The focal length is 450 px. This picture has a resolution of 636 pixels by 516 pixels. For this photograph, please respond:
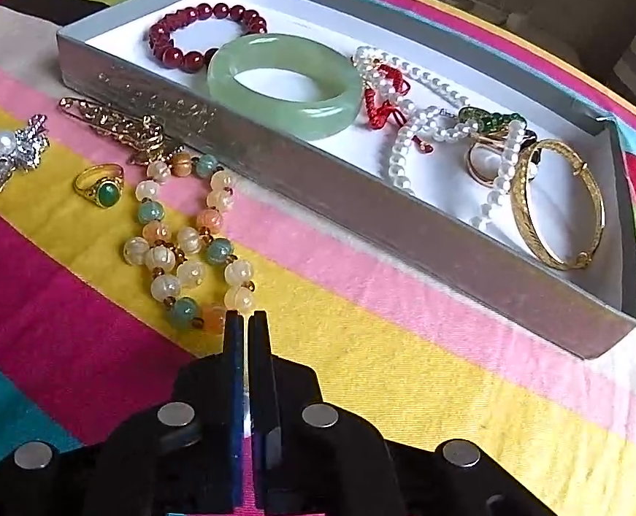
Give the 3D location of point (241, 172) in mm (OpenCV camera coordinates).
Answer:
(-31, -35, 182)

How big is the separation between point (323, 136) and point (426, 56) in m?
0.129

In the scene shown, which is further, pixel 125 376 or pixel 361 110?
pixel 361 110

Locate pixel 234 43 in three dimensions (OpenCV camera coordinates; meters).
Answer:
(-0.041, -0.111, 0.212)

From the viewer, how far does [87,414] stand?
114 mm

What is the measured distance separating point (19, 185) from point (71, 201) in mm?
28

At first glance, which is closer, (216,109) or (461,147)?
(216,109)

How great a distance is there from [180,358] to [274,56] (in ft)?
0.568

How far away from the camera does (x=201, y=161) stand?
0.577ft

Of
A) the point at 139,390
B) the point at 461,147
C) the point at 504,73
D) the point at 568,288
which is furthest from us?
the point at 504,73

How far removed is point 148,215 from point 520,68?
9.55 inches

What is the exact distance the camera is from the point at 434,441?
0.439 ft

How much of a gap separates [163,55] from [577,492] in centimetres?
27.9

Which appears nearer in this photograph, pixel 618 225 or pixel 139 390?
pixel 139 390

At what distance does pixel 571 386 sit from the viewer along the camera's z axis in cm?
15.6

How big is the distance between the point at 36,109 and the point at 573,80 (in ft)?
1.412

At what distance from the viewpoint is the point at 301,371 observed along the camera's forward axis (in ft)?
0.318

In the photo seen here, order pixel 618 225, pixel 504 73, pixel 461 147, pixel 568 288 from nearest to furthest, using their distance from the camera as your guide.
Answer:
1. pixel 568 288
2. pixel 618 225
3. pixel 461 147
4. pixel 504 73

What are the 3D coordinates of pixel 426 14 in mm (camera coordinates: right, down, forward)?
(106, -213, 356)

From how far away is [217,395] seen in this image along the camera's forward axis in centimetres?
8.7

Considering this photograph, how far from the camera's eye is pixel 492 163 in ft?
0.722

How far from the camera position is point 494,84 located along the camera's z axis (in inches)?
10.43

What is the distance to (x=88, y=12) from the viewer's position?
25.7 cm
